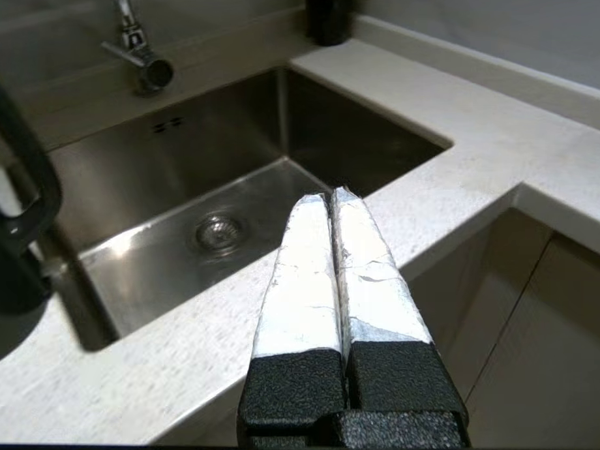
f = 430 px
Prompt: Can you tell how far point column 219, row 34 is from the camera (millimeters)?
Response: roughly 810 mm

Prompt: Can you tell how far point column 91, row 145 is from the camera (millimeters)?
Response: roughly 653 mm

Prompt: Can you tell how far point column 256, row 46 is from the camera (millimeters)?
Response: roughly 845 mm

